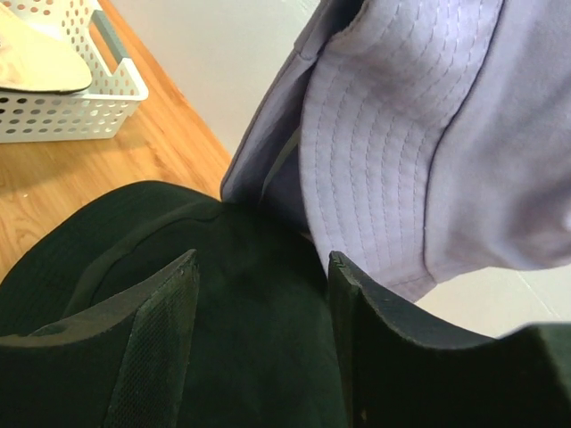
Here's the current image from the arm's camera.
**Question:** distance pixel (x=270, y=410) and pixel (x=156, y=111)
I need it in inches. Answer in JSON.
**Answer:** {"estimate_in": 19.6}

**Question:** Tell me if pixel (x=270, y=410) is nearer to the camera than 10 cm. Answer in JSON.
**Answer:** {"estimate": false}

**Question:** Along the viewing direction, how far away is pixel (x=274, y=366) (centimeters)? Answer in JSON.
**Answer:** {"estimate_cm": 16.5}

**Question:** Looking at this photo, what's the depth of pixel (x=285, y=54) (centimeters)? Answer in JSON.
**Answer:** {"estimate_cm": 51.8}

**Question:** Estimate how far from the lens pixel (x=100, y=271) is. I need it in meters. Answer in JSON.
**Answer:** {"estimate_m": 0.161}

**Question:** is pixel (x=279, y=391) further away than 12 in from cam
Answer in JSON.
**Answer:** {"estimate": false}

